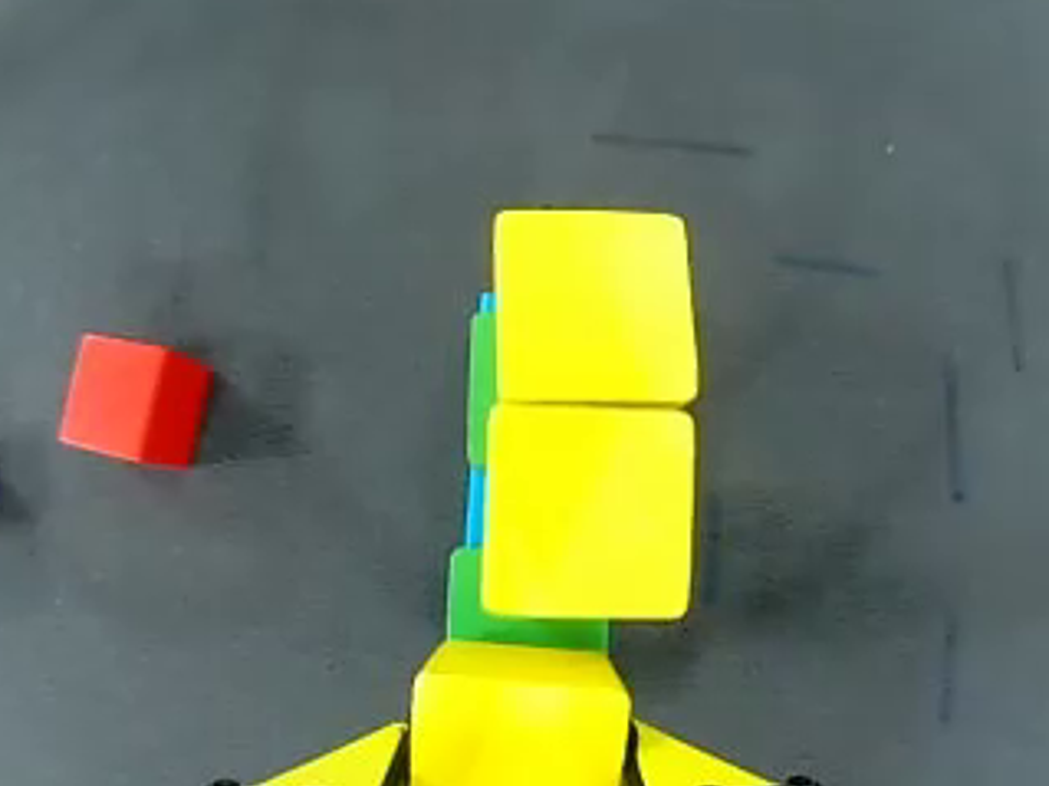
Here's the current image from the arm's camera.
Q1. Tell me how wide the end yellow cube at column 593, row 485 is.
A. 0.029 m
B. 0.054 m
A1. A. 0.029 m

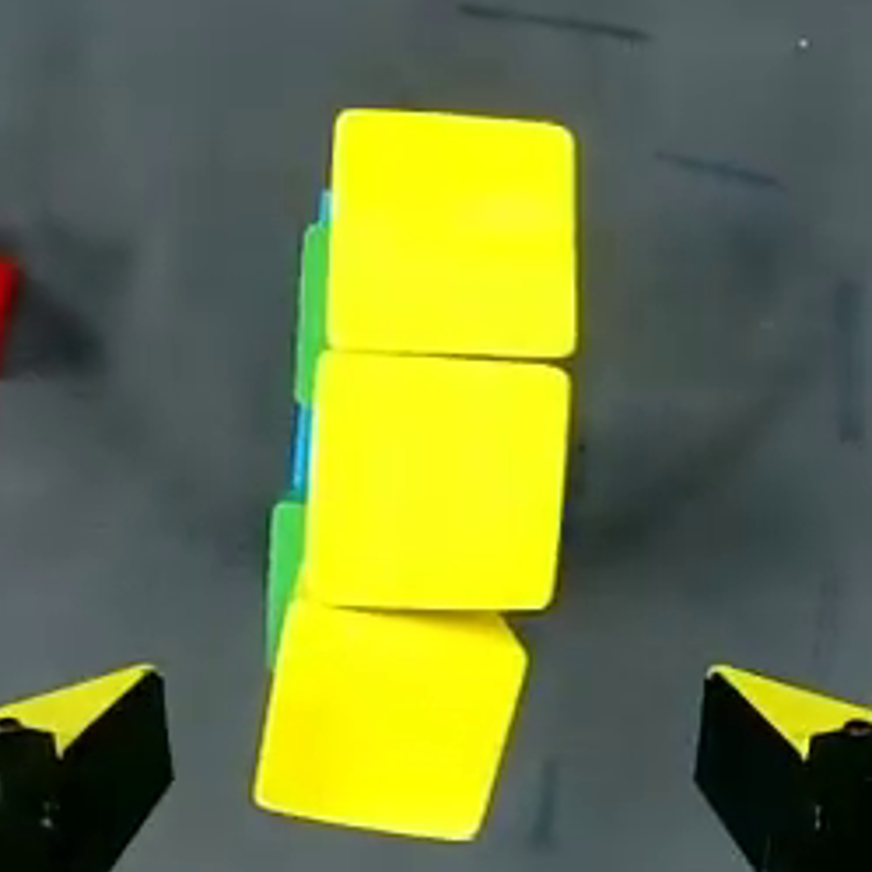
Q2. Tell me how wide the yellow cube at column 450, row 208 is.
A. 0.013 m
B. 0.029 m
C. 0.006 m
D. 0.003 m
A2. B. 0.029 m

